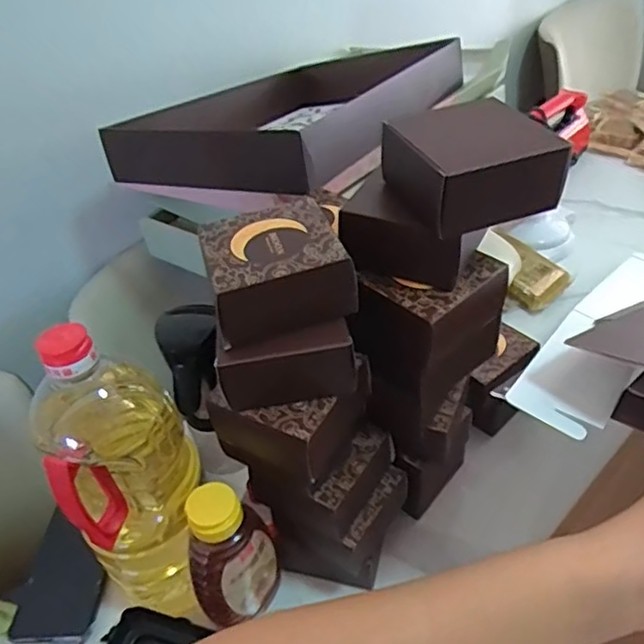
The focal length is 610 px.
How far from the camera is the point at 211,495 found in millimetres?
462

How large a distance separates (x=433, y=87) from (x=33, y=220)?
1.651 feet

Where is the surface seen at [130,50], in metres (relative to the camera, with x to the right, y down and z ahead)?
(-0.208, -0.295, 0.659)

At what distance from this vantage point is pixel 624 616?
0.288 meters

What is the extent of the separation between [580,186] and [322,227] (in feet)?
2.402

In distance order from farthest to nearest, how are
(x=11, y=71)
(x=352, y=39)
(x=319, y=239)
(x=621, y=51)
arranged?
(x=621, y=51) > (x=352, y=39) > (x=11, y=71) > (x=319, y=239)

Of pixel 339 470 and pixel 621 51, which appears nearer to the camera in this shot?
pixel 339 470

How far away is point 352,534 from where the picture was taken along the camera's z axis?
489 millimetres

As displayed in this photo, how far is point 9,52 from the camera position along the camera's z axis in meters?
0.438

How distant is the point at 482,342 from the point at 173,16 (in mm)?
534

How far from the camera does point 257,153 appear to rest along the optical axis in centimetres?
73.4

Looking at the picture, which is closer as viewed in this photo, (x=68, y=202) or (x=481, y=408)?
(x=481, y=408)

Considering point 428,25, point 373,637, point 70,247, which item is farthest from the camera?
point 428,25

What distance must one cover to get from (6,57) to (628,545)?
0.499 m

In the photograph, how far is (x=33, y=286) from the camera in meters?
0.811

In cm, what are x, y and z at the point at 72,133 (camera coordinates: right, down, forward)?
(-25.8, -19.5, 62.7)

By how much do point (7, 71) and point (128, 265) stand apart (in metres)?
0.407

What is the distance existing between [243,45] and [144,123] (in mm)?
277

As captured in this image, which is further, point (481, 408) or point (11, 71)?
point (481, 408)

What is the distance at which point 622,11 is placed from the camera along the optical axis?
1585 mm

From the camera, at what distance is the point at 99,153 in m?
0.705

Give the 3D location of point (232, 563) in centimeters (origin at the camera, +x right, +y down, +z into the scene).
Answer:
(-6.9, 18.6, 46.5)

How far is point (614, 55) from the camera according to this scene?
64.21 inches
